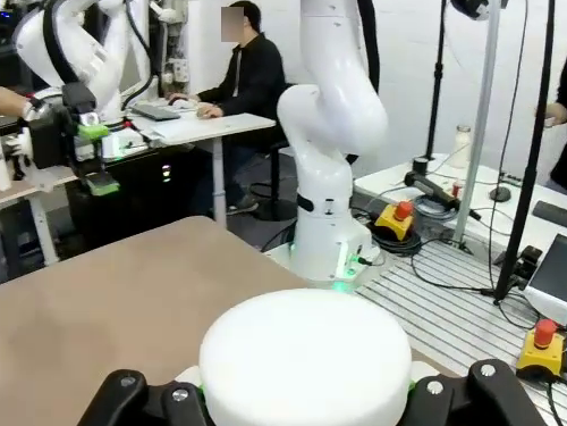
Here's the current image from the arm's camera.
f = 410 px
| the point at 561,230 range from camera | 0.99 m |
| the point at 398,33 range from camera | 2.65 m |
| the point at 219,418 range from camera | 0.09 m |
